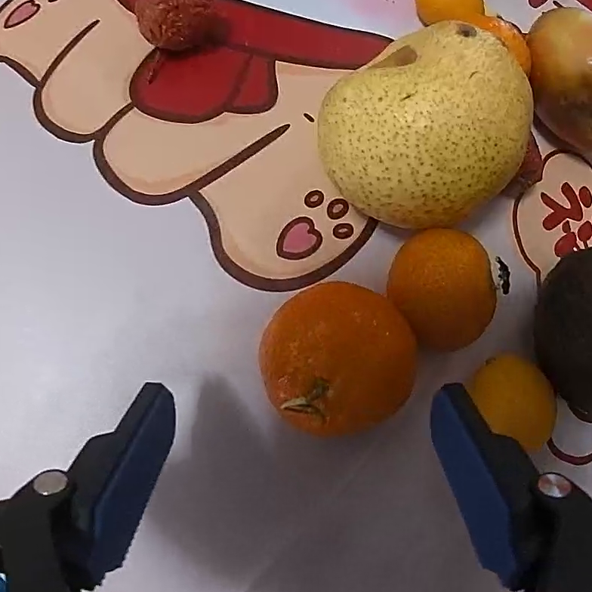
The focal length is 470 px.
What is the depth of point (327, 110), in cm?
13.1
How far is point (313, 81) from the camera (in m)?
0.179
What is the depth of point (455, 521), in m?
0.147
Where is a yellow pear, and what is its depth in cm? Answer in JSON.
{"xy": [421, 124], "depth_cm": 11.4}
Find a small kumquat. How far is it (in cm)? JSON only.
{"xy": [513, 400], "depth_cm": 13.5}
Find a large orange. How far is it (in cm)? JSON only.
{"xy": [336, 357], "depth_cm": 11.7}
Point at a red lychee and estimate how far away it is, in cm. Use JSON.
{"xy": [176, 13], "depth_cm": 15.0}
